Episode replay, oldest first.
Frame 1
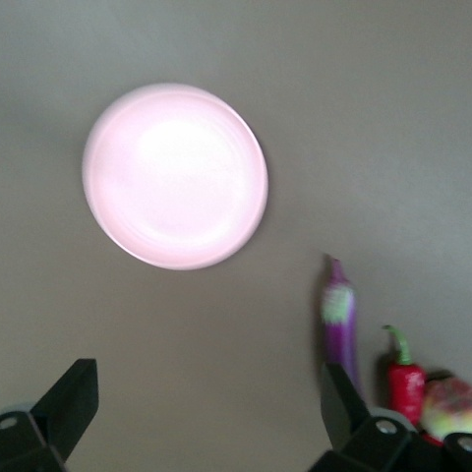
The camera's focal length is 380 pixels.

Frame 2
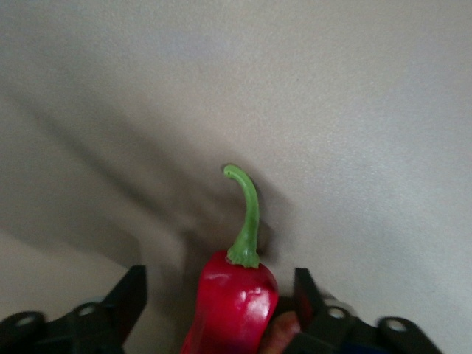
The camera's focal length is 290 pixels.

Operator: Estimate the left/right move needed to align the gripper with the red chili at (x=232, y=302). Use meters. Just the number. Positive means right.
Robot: +0.008
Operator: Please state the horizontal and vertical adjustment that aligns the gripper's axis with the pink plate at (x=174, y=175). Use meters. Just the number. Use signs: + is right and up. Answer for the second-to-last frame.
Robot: [-0.058, +0.112]
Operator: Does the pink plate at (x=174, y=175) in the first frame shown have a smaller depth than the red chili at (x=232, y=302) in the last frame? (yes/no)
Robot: No.
